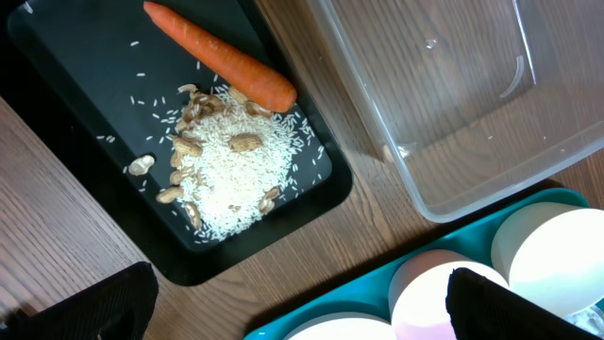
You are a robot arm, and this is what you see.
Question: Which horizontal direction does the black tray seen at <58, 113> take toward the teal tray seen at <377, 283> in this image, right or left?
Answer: right

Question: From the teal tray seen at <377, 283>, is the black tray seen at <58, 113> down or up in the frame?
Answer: up

